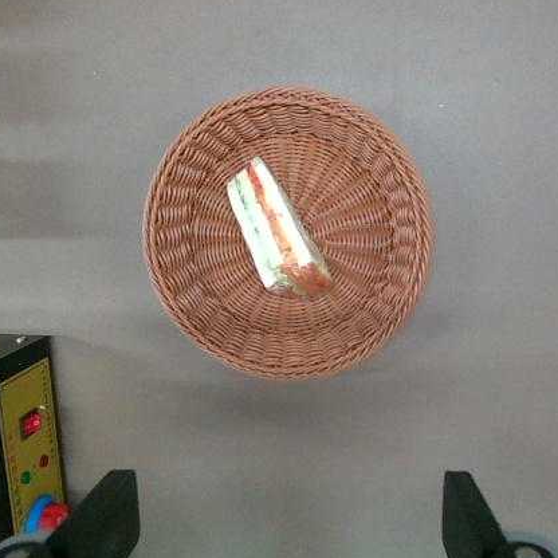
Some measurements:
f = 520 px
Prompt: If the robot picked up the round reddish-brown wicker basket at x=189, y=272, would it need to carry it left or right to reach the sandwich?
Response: Right.

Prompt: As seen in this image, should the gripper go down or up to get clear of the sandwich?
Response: Down.

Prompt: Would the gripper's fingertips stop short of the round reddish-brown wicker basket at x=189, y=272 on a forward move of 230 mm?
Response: Yep.

